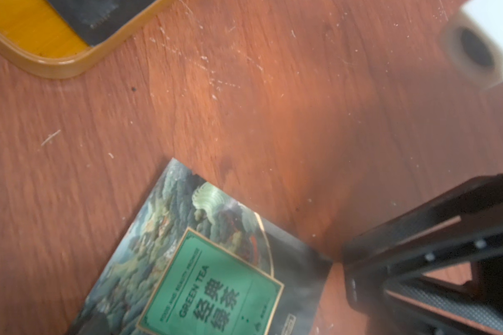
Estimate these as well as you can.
remaining fingertip advance to the green tea bag @ (210, 294): 21 millimeters.
the green tea bag @ (210, 294) offset from gripper (L/R): Left by 13 millimeters.
